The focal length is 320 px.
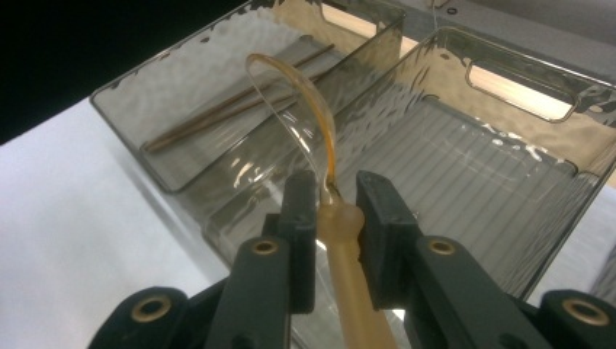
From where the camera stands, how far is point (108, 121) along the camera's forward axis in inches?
11.08

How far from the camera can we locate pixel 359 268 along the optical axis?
0.278 ft

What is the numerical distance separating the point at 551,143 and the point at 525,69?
0.070 m

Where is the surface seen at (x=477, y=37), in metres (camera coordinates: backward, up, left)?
(-0.262, 0.116, -0.143)

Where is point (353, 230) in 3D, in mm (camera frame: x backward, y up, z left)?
(-90, -16, -13)

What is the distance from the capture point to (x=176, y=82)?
326 mm

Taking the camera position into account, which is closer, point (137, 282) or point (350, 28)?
point (137, 282)

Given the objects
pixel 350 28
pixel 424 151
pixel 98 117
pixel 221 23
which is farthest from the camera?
pixel 98 117

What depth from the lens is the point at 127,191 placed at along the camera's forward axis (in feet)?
1.024

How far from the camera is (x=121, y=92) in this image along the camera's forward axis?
29.1 centimetres

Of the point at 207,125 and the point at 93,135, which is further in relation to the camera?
the point at 93,135

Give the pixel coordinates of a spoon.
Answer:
(310, 109)

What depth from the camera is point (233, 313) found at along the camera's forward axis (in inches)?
2.05

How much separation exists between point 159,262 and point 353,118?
202 millimetres

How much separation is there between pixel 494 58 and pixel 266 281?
0.284 metres

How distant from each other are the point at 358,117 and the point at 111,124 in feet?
0.730

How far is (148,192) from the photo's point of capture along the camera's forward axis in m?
0.307

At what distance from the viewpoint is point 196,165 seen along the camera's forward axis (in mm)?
314
